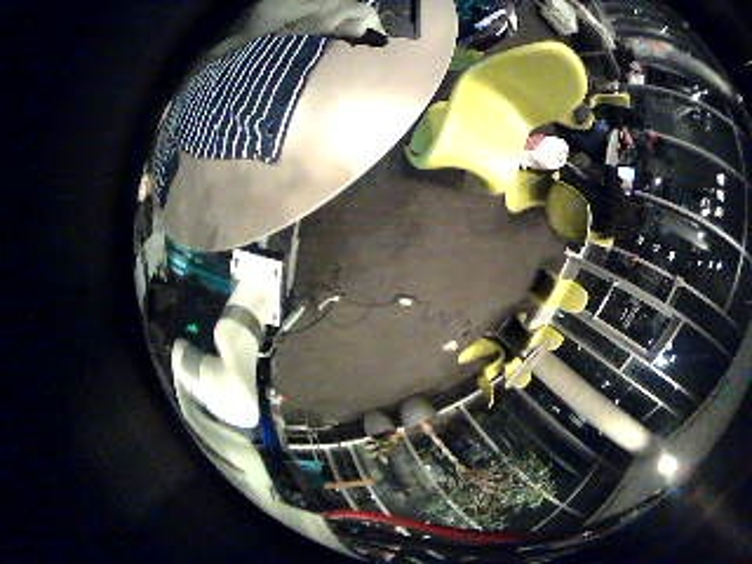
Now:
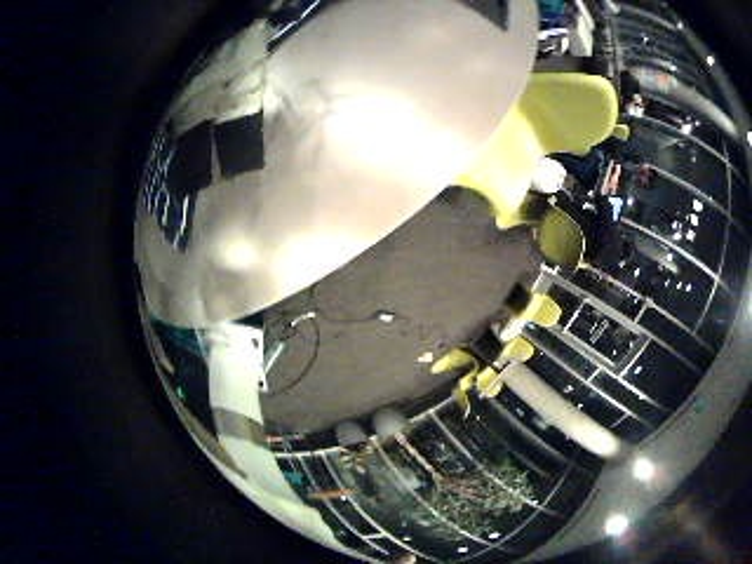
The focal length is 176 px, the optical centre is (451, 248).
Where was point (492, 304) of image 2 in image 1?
[515, 291]
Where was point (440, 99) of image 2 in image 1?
[377, 98]
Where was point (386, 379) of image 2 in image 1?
[412, 367]
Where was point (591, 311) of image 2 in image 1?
[620, 295]
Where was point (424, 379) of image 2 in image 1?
[451, 369]
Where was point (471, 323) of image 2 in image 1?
[495, 311]
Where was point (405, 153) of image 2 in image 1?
[360, 132]
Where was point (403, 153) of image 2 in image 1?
[359, 132]
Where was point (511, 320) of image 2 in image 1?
[538, 310]
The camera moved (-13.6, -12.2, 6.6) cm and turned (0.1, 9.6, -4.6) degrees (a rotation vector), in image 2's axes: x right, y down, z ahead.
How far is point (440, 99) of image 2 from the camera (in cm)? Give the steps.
Same point in image 1: (377, 98)
Lens distortion: too large to triangulate
Estimated depth ≈ 15.0 cm
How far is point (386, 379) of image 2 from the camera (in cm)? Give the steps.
Same point in image 1: (412, 367)
Lens distortion: too large to triangulate
Estimated depth ≈ 162.0 cm
